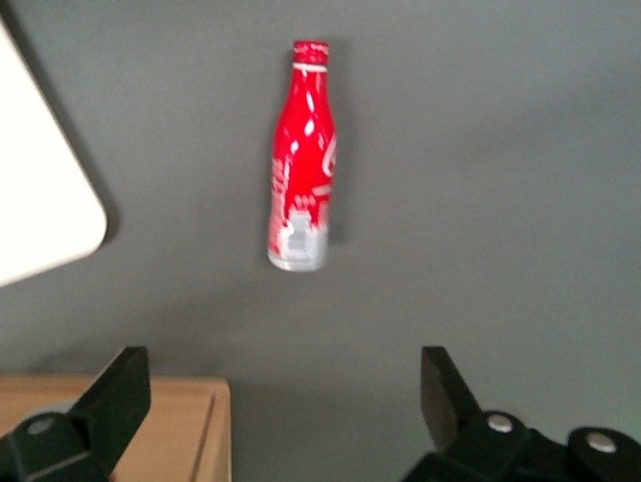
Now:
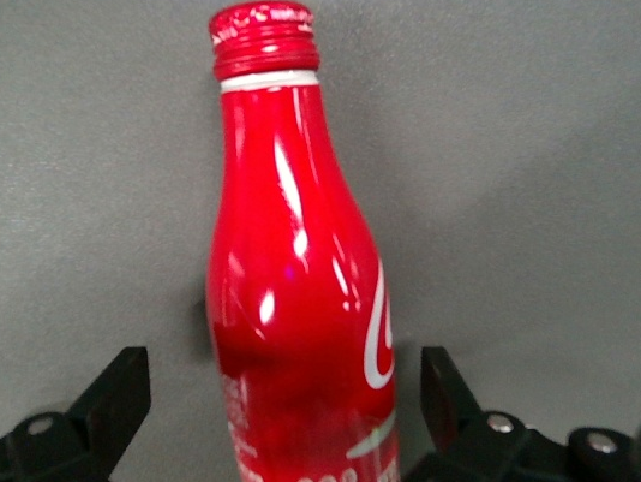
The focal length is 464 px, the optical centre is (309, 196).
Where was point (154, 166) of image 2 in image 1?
[256, 85]
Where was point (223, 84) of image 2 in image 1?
[294, 65]
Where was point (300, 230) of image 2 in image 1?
[311, 119]
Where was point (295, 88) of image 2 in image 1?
[318, 72]
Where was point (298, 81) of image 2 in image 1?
[319, 70]
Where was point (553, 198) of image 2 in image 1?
[405, 128]
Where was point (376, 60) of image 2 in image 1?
[349, 62]
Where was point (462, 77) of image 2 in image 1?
[380, 75]
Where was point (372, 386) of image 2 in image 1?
[323, 174]
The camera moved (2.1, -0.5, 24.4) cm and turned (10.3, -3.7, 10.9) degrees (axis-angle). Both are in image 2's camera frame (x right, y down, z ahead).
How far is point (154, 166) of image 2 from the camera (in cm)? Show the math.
In image 1: (256, 85)
Lens distortion: small
Without the rotation = (256, 85) rotated by (-10.3, 3.7, -10.9) degrees = (275, 179)
Disparity in x = 275 - 154 = 121 px
Pixels from centre = 275 - 309 = -34 px
Depth = (focal length * move right - pixels from centre * move ahead) / disparity = (464 * 2.1 - (-34) * 24.4) / 121 = (974.4 - (-829.6)) / 121 = 1804 / 121 = 14.9 cm
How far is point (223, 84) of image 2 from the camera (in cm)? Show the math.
In image 1: (294, 65)
Lens distortion: small
Without the rotation = (294, 65) rotated by (-10.3, 3.7, -10.9) degrees = (308, 153)
Disparity in x = 308 - 223 = 85 px
Pixels from centre = 308 - 309 = -1 px
Depth = (focal length * move right - pixels from centre * move ahead) / disparity = (464 * 2.1 - (-1) * 24.4) / 85 = (974.4 - (-24.4)) / 85 = 998.8 / 85 = 11.8 cm
